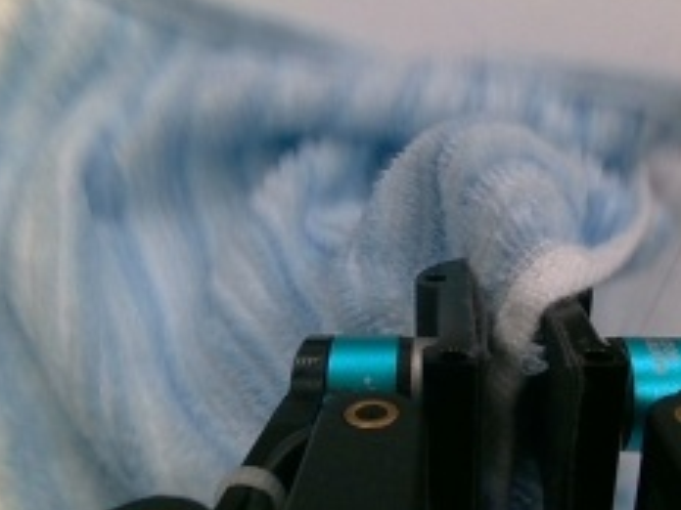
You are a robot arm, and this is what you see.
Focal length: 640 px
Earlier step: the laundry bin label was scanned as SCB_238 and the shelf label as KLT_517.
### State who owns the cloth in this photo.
I can't tell from the photo who owns the cloth.

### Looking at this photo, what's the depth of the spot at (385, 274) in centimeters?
13.4 cm

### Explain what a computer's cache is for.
A cache keeps frequently used data close at hand so the computer can get to it faster.

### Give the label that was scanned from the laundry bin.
SCB_238

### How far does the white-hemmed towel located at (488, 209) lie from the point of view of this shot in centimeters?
10.8 cm

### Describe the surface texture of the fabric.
Fluffy, with a looped pile

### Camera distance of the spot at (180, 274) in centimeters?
17.1 cm

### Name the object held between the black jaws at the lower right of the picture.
A blue and white towel

